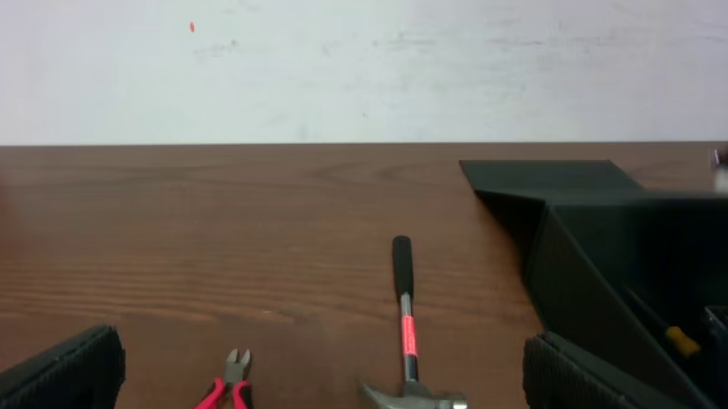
If you stood facing the lens, would the pliers @ column 211, row 405 be on your right compared to the screwdriver @ column 686, row 346?
[A] no [B] yes
[B] yes
Which would be the incorrect pick if the instruction was 'take the one on the right in this view', the pliers @ column 211, row 405 or the screwdriver @ column 686, row 346?
[A] the pliers [B] the screwdriver
[A] the pliers
